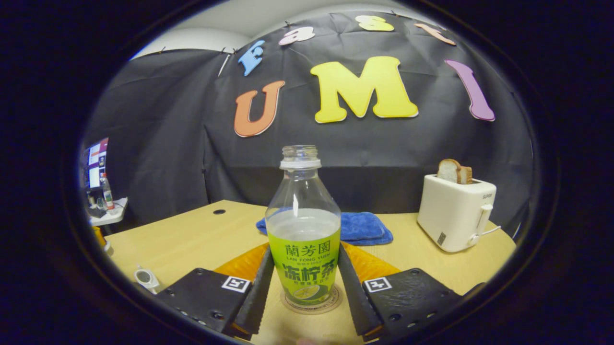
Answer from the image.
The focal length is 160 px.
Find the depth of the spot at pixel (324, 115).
approximately 20.9 inches
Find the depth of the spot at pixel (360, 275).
approximately 3.4 inches
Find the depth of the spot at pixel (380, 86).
approximately 16.0 inches
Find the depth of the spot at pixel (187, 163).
approximately 27.1 inches
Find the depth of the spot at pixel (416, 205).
approximately 18.1 inches
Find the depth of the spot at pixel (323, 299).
approximately 5.3 inches
